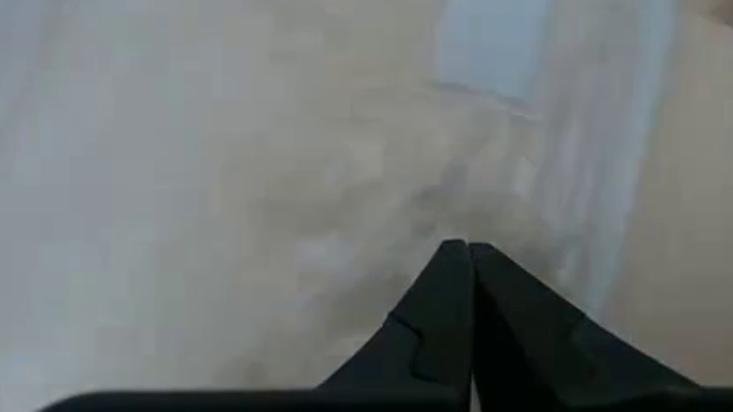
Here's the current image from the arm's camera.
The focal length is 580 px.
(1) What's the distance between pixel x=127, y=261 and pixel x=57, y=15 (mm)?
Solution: 61 mm.
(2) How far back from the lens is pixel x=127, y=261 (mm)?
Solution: 126 mm.
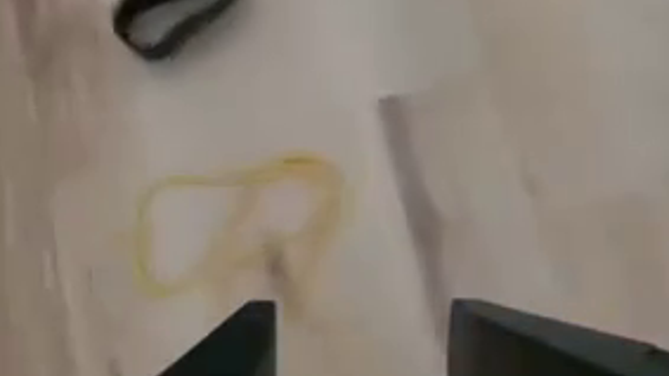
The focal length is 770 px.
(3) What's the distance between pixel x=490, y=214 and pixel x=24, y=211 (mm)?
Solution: 181 mm.
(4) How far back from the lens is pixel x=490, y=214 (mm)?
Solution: 286 mm.
